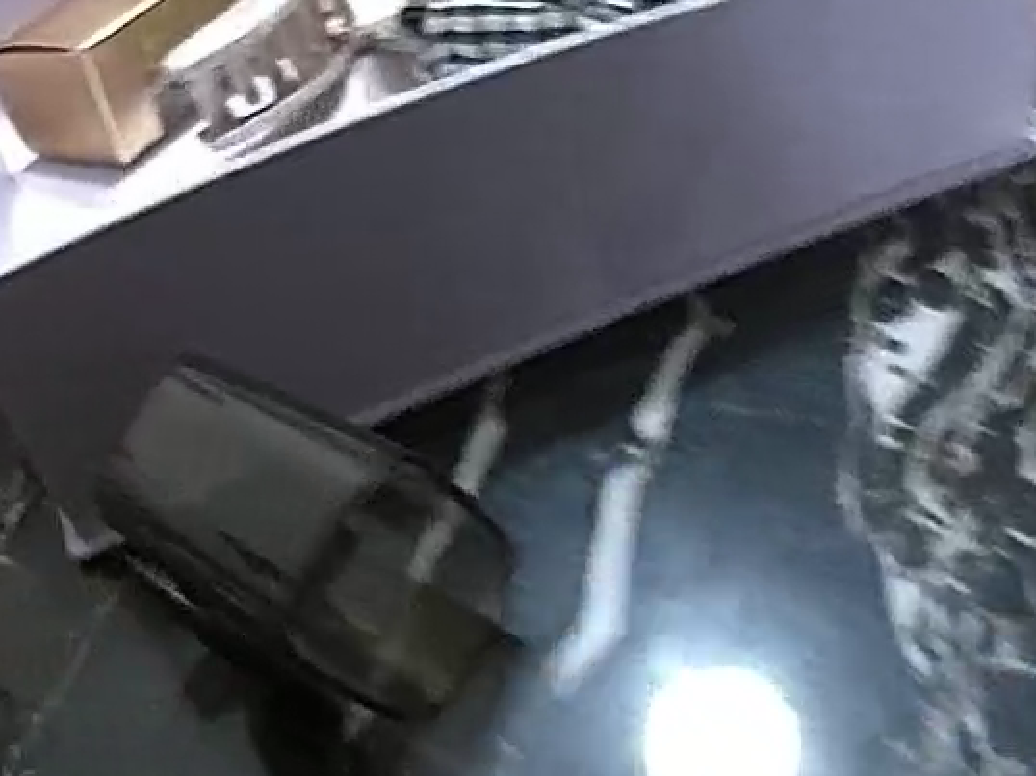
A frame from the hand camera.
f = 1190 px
When the dark translucent case at (314, 540) is moved to the open lilac box at (507, 210), is the motion up or down in the image?
=> Up
If the robot picked up the dark translucent case at (314, 540), would it need to carry it left or right to reach the open lilac box at (507, 210)?
=> Right
Does the dark translucent case at (314, 540) have a width below 1 centimeter? Yes or no?
=> No
